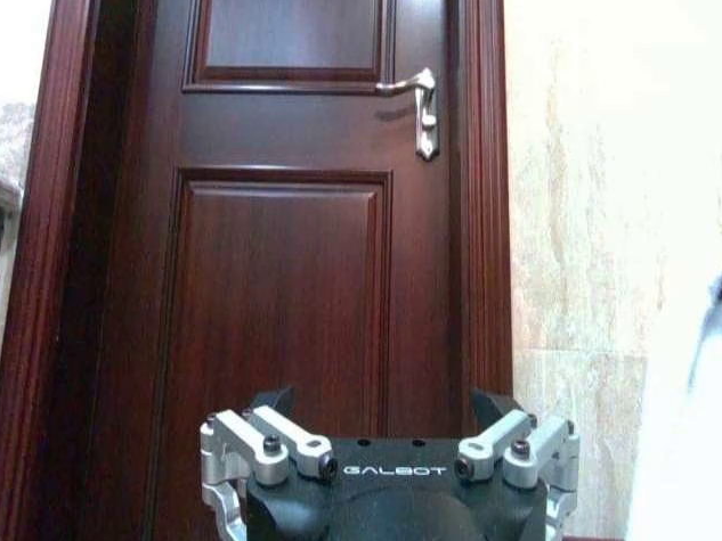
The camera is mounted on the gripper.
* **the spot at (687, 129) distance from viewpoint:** 25.2 inches.
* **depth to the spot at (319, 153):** 30.2 inches.
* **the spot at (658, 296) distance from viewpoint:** 23.6 inches.
